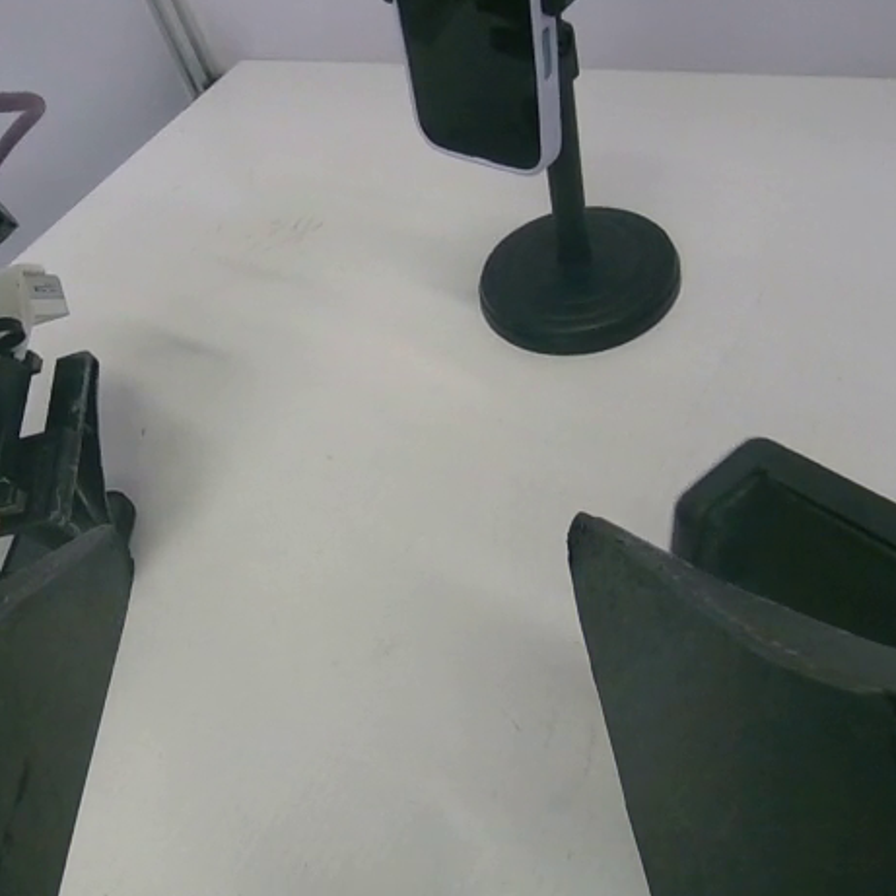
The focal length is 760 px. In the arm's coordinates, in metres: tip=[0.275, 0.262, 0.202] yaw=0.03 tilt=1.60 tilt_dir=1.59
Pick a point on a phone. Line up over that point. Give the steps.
Phone: at (477, 30)
Where the gripper would land: (502, 811)
Gap right in the image ≈ 0.049 m, after correcting for the viewing angle (in raw pixels, the point is left of the landing spot)
Gap up in the image ≈ 0.232 m
Image right, in the arm's axes = (cos(yaw), sin(yaw)) = (cos(0.03), sin(0.03)) = (1.000, 0.030)
Image up, in the arm's axes = (-sin(yaw), cos(yaw)) = (-0.030, 1.000)
Move = gap right × image right + gap up × image up = 0.049 × (1.000, 0.030) + 0.232 × (-0.030, 1.000) = (0.042, 0.233) m
New position = tip + move = (0.275, 0.262) + (0.042, 0.233) = (0.317, 0.495) m
Distance to move = √(0.042² + 0.233²) = 0.237 m
Lined up before the move (within 0.02 m)? 0.237 ≥ 0.02, so no
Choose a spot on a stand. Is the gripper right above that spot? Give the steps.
Stand: at (584, 278)
Where the gripper would land: (502, 811)
Gap right in the image ≈ 0.083 m
Gap up in the image ≈ 0.268 m
Image right, in the arm's axes = (cos(yaw), sin(yaw)) = (cos(0.03), sin(0.03)) = (1.000, 0.030)
Image up, in the arm's axes = (-sin(yaw), cos(yaw)) = (-0.030, 1.000)
Move = gap right × image right + gap up × image up = 0.083 × (1.000, 0.030) + 0.268 × (-0.030, 1.000) = (0.075, 0.270) m
New position = tip + move = (0.275, 0.262) + (0.075, 0.270) = (0.350, 0.532) m
Distance to move = √(0.075² + 0.270²) = 0.280 m
Lined up (within 0.02 m)? 0.280 ≥ 0.02, so no
